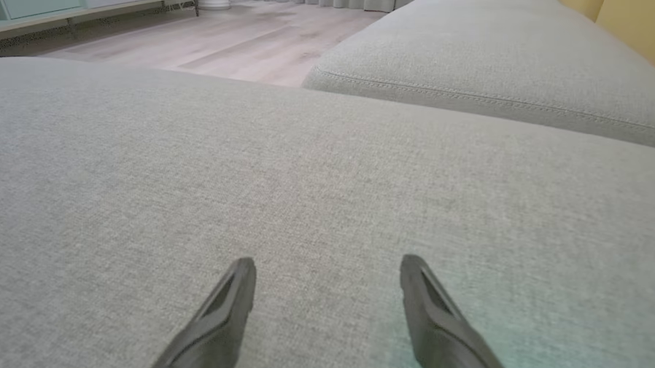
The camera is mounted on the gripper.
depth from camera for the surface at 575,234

14.5 cm

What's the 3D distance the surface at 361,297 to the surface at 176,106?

20.5 cm

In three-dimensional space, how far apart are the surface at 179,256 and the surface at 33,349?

4.9 cm

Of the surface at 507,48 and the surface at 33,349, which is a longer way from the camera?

the surface at 507,48

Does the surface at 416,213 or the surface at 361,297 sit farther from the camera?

the surface at 416,213

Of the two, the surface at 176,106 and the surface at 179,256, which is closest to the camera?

the surface at 179,256

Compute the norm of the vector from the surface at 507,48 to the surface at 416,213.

50.5 cm

